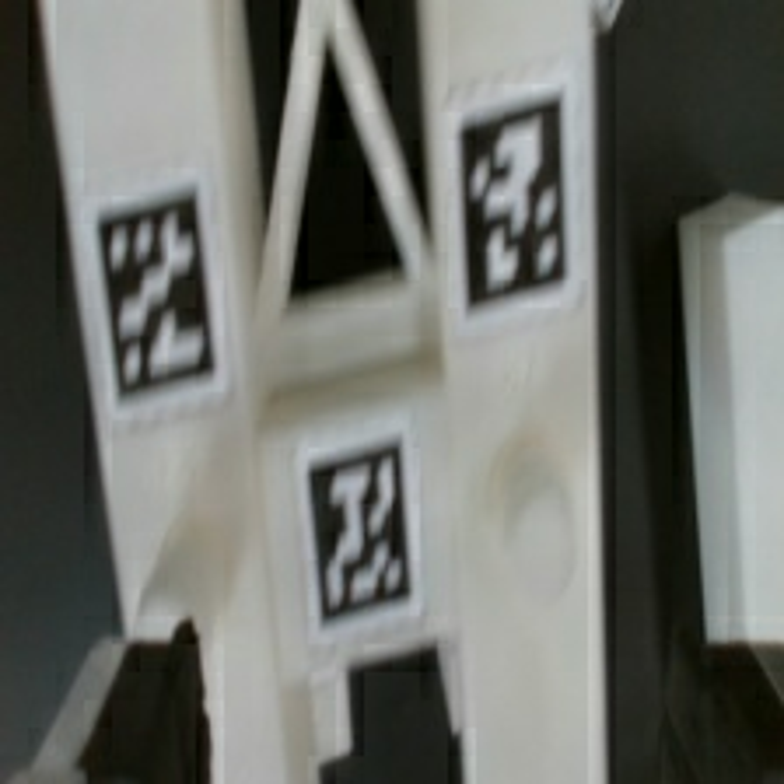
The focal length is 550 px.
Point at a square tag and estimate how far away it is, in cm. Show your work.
Pixel: (362, 509)
Edge pixels: (310, 534), (414, 526)
Apparent span = √((414 − 310)² + (534 − 526)²) = 104 px
Actual span ≈ 2.2 cm
Depth = focal length × actual span / apparent span = 550 × 2.2 / 104 = 11.6 cm
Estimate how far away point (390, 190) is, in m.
0.115
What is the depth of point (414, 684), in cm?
23.3
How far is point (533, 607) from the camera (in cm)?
11.8
